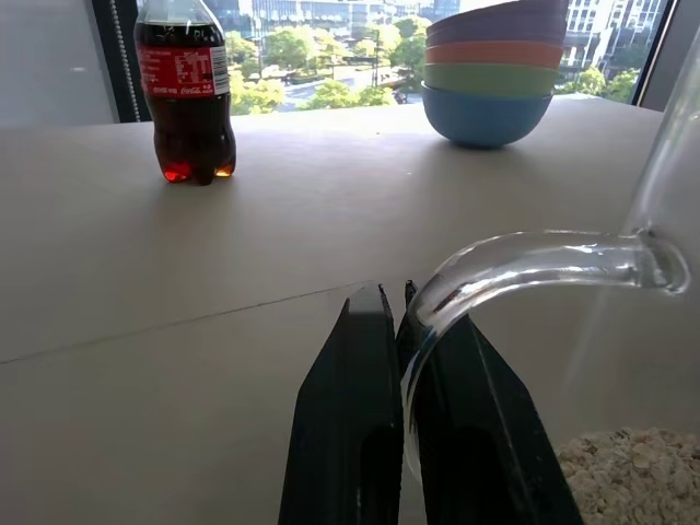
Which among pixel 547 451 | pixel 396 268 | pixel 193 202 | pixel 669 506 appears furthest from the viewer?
pixel 193 202

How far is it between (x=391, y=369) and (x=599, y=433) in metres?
0.103

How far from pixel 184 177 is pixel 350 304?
296mm

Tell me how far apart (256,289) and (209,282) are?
0.025 m

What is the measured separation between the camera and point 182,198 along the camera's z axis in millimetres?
314

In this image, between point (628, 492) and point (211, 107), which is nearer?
point (628, 492)

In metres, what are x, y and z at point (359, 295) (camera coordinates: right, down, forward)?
(0.001, 0.006, 0.086)

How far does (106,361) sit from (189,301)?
0.045m

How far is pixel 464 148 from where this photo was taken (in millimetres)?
444

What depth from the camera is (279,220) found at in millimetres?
285

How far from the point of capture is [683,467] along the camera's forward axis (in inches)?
4.79

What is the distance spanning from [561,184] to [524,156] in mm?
78

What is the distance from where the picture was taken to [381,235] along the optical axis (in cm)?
26.8

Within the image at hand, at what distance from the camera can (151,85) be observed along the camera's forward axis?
297 mm

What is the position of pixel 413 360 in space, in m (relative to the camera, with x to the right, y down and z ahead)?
(0.011, 0.017, 0.074)

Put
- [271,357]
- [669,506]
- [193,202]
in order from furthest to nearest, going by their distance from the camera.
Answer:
[193,202], [271,357], [669,506]

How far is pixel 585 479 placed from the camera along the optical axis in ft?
0.391

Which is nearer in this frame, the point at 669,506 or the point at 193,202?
the point at 669,506

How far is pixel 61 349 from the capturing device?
0.567 ft

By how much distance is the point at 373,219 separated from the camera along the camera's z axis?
28.9 cm

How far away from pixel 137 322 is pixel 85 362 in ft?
0.089

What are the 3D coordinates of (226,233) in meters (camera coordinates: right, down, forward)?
(-0.077, -0.018, 0.267)

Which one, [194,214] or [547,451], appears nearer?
[547,451]
